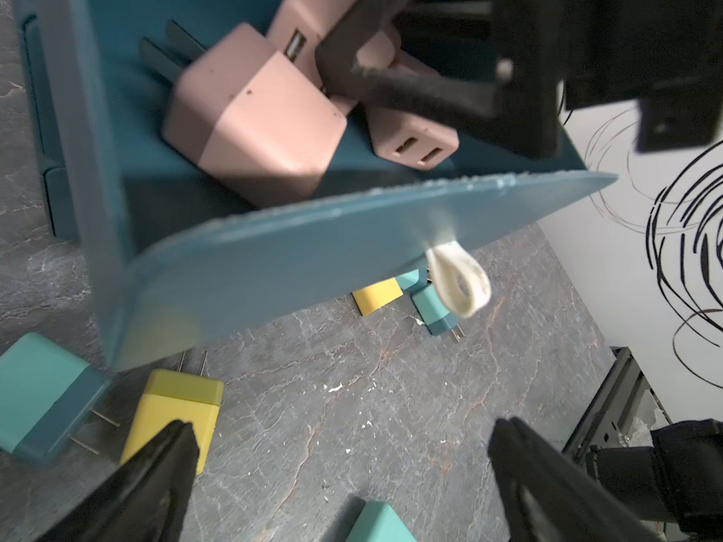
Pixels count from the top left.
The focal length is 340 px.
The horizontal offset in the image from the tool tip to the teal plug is 0.14 meters to the left.
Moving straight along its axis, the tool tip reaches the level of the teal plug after 0.04 meters.
